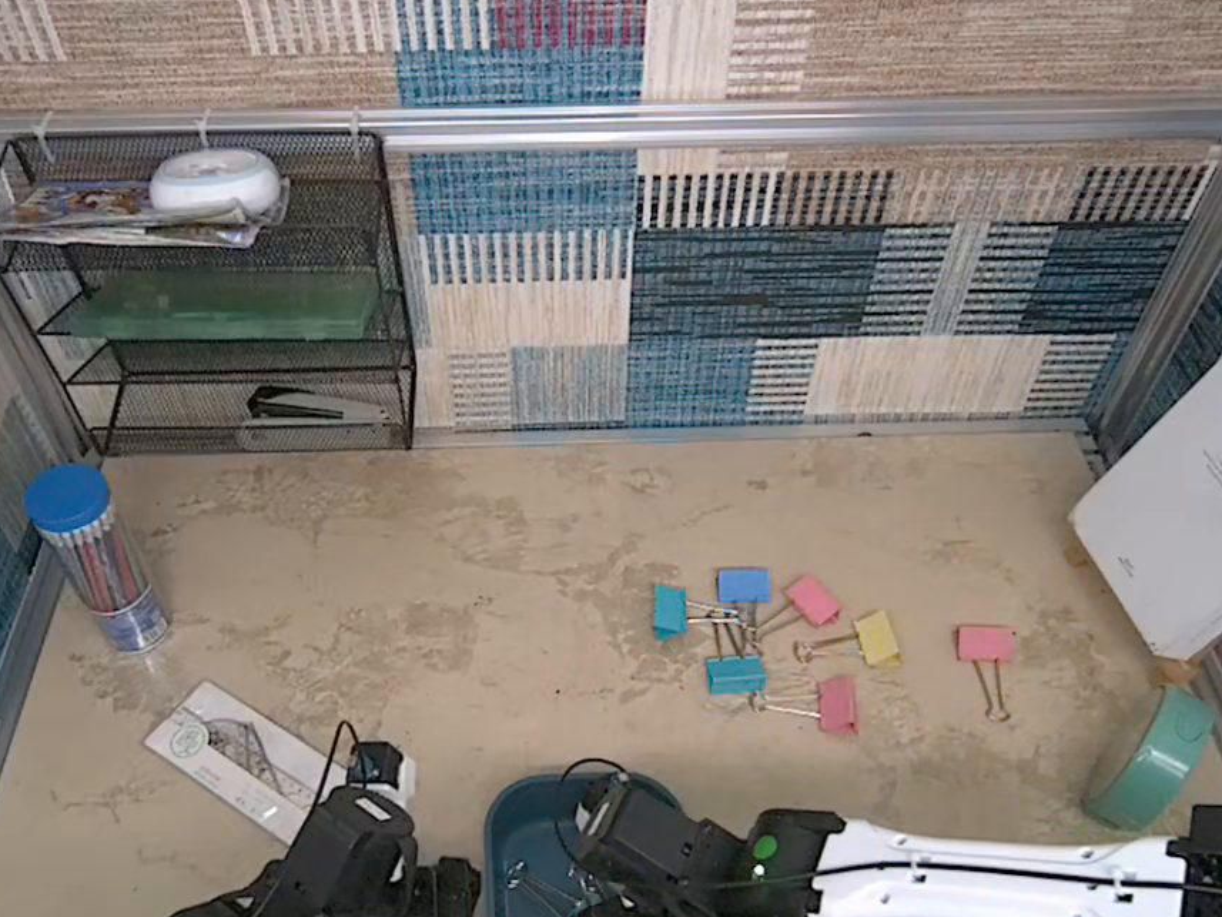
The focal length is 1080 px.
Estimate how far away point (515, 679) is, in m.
1.031
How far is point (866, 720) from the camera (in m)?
1.001
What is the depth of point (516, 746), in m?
0.984
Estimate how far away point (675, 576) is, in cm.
110.6
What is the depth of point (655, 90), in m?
0.952
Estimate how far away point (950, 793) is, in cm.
95.2
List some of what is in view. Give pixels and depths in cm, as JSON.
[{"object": "teal binder clip", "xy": [722, 678], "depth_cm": 101.9}, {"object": "pencil tube blue lid", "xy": [69, 505], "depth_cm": 90.7}, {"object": "black wire shelf rack", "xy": [208, 288], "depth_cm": 108.5}]
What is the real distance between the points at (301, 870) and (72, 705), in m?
0.500
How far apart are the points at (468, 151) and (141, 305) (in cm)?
33.4
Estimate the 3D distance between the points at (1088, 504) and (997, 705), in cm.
21.8
